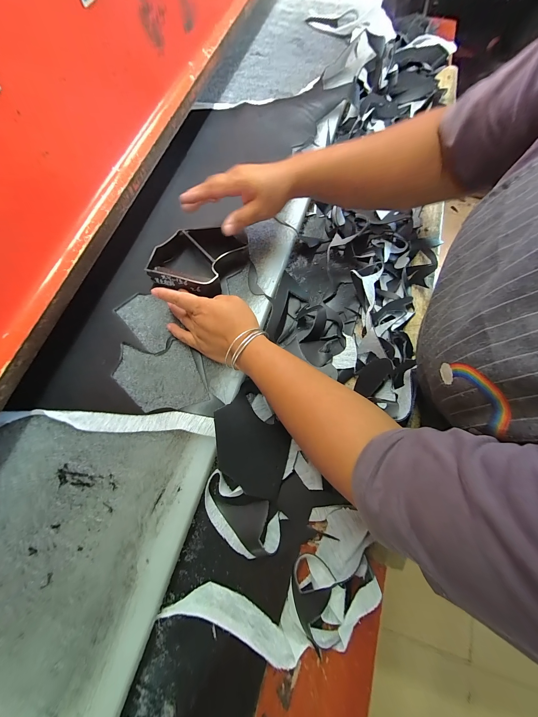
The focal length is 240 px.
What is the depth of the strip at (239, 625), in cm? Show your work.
Edges: (162, 609), (296, 665)
True size ~ 16.2 cm
Size in pixels = sqrt((296 - 162)**2 + (665 - 609)**2) = 145 px
Distance from the camera = focal length * true size / size in pixels = 240 * 16.2 / 145 = 26.8 cm
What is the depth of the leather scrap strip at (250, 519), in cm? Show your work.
Edges: (204, 493), (280, 541)
True size ~ 11.3 cm
Size in pixels = sqrt((280 - 204)**2 + (541 - 493)**2) = 90 px
Distance from the camera = focal length * true size / size in pixels = 240 * 11.3 / 90 = 30.1 cm
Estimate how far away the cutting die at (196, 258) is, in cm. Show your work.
Edges: (147, 262), (245, 262)
True size ~ 15.3 cm
Size in pixels = 245 - 147 = 98 px
Distance from the camera = focal length * true size / size in pixels = 240 * 15.3 / 98 = 37.5 cm
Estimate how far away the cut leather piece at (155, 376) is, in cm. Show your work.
Edges: (112, 376), (200, 376)
True size ~ 12.4 cm
Size in pixels = 200 - 112 = 88 px
Distance from the camera = focal length * true size / size in pixels = 240 * 12.4 / 88 = 33.8 cm
